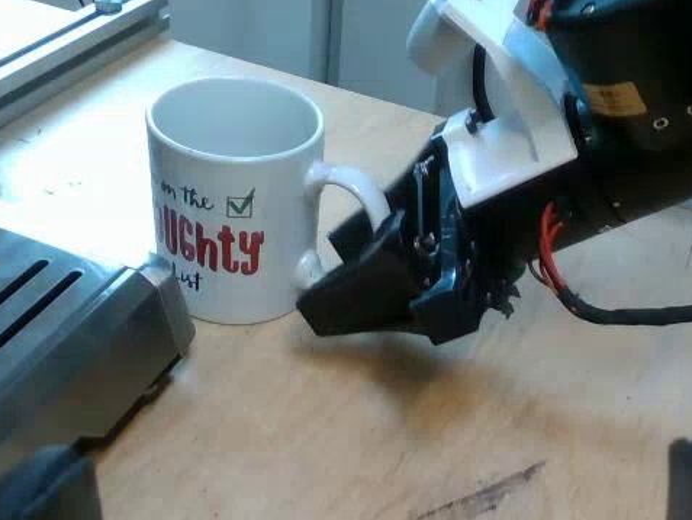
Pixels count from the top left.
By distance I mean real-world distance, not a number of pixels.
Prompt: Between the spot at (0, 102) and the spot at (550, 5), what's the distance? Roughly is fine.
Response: 15 inches.

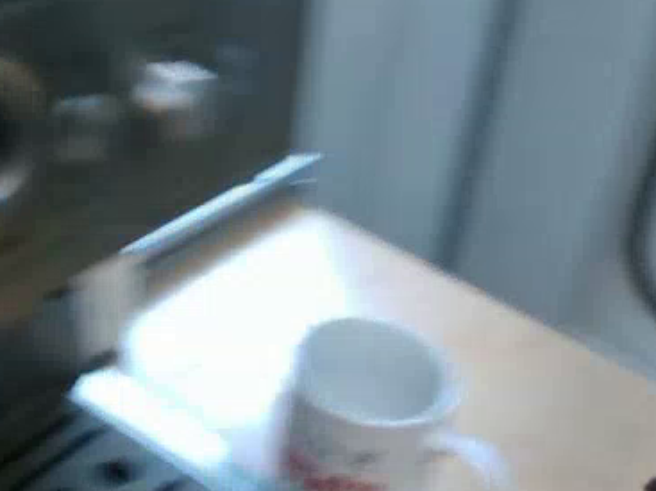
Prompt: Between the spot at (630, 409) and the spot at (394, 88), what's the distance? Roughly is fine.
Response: 38 inches.

